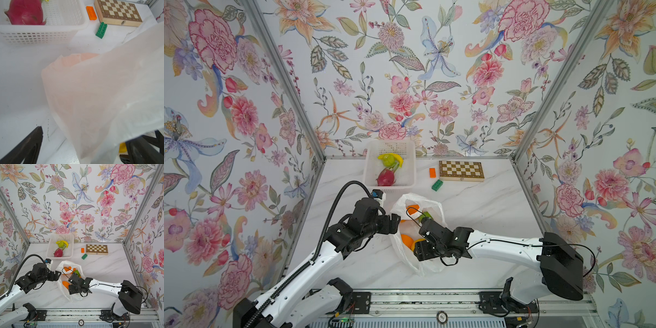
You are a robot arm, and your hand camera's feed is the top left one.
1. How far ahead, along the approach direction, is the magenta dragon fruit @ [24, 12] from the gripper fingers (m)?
approx. 0.218 m
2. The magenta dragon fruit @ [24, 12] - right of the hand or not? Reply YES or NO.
NO
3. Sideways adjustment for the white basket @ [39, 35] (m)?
0.114 m left
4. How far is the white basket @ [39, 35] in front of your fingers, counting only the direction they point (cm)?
approx. 20.4 cm
